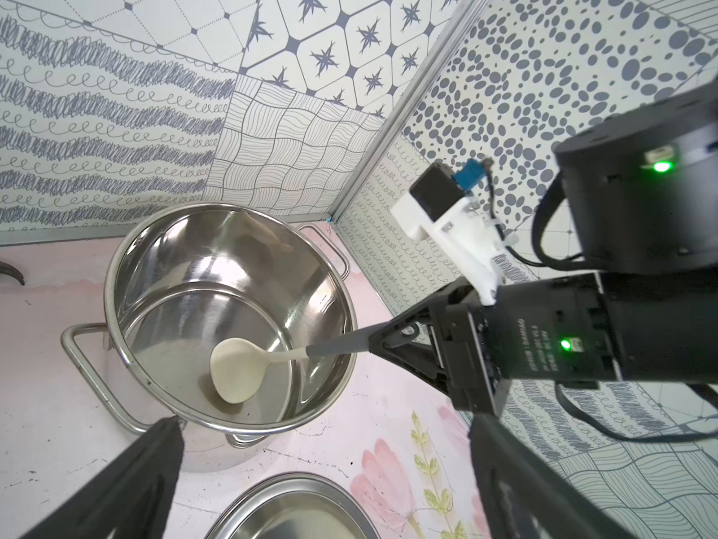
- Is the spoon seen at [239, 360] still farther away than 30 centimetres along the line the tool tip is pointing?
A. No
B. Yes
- A
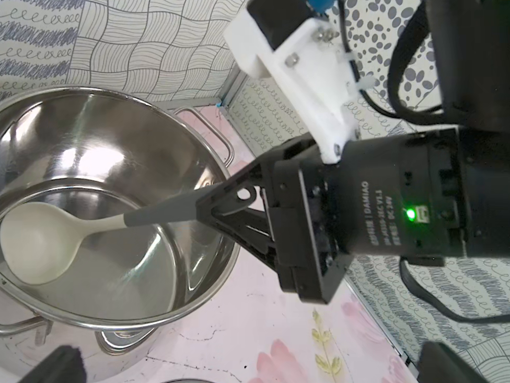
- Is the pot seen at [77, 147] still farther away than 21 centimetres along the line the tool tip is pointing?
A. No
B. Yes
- B
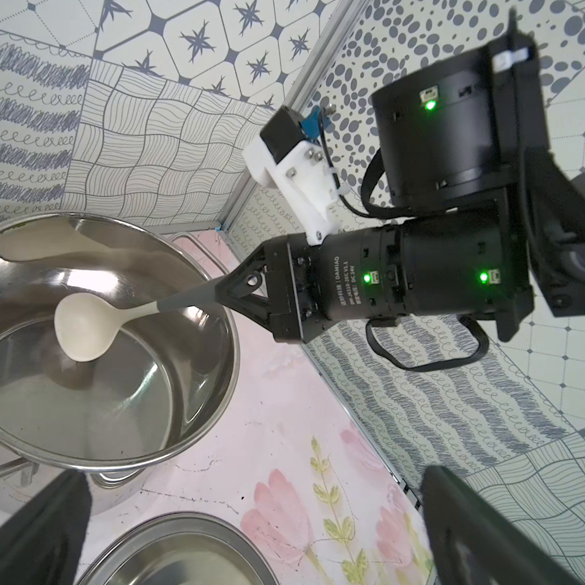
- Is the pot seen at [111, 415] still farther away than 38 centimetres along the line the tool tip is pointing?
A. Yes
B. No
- B
